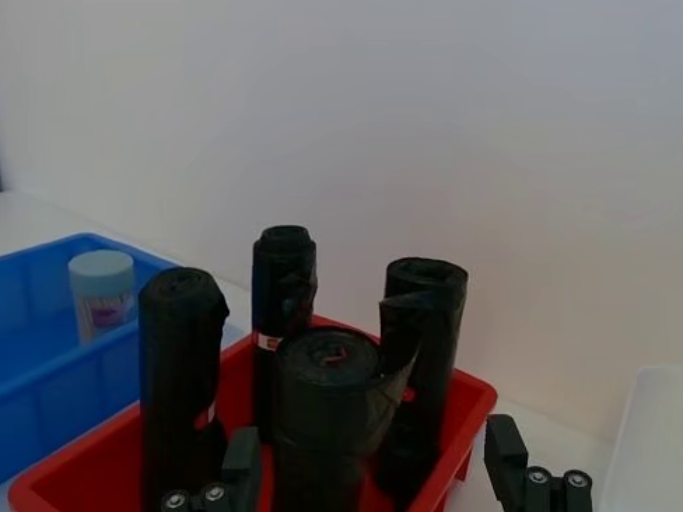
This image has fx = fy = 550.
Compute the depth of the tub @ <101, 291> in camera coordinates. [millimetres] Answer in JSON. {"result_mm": 447}
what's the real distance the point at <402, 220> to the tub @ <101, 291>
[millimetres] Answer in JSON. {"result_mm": 256}
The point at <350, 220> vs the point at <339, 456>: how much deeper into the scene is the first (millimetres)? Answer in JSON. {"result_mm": 287}
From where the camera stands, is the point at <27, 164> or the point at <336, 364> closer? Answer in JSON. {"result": "point at <336, 364>"}
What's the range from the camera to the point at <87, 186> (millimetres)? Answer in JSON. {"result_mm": 724}
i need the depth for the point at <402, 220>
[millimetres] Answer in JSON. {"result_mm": 483}
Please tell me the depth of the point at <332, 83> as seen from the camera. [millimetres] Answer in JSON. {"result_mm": 481}
